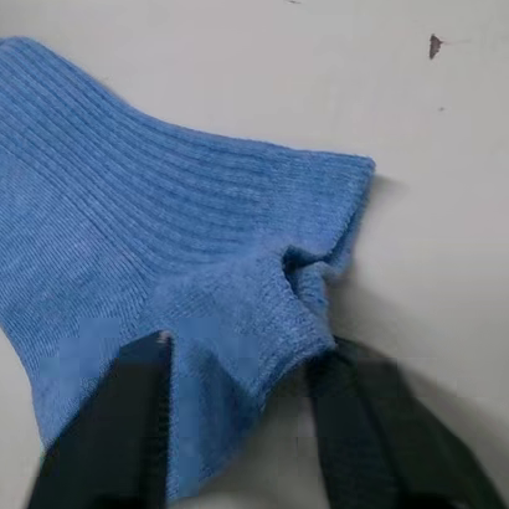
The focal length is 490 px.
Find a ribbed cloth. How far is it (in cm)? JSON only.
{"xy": [103, 224], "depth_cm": 13.9}
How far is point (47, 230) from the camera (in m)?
0.147
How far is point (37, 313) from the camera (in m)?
0.139
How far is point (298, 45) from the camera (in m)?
0.128
